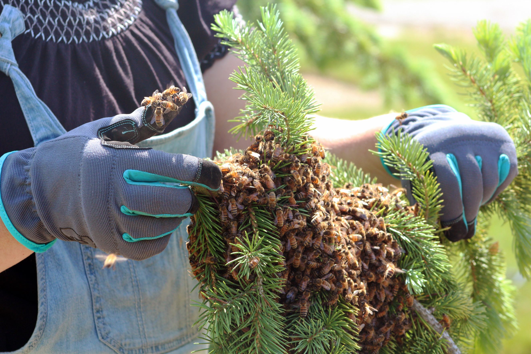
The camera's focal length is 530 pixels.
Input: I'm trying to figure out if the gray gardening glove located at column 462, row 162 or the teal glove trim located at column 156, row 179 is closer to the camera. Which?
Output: The teal glove trim
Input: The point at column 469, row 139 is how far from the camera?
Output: Roughly 48.8 centimeters
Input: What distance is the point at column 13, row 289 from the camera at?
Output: Roughly 48.2 centimeters
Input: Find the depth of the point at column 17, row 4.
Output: Roughly 46.0 centimeters
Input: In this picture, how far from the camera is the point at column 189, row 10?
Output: Roughly 55.8 centimeters
